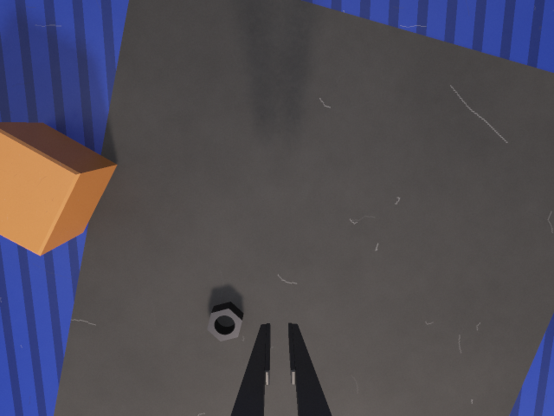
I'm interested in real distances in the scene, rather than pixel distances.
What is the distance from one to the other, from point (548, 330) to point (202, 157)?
23.9cm

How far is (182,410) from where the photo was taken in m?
0.271

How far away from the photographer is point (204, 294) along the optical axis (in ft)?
0.836

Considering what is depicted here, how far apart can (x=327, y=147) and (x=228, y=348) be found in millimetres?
140

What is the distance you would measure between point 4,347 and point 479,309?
30.1cm

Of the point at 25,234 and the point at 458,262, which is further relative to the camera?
the point at 458,262

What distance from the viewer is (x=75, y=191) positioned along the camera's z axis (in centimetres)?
20.1

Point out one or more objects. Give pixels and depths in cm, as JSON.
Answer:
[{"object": "nut", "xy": [223, 330], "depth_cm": 25.4}, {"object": "block", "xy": [47, 185], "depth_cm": 19.4}]

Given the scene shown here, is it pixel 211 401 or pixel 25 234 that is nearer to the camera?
pixel 25 234

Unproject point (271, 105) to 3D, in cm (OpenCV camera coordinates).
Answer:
(-0.3, -5.8, 23.2)

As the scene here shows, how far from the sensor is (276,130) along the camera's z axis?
0.770 ft

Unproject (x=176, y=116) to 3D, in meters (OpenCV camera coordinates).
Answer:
(-0.057, -0.052, 0.234)

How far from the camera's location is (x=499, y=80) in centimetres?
22.8

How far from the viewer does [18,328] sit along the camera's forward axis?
0.855 feet

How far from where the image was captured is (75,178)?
0.194 m

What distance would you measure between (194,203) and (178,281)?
1.97 inches

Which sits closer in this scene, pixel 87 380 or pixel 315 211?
pixel 315 211

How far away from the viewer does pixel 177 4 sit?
0.222m
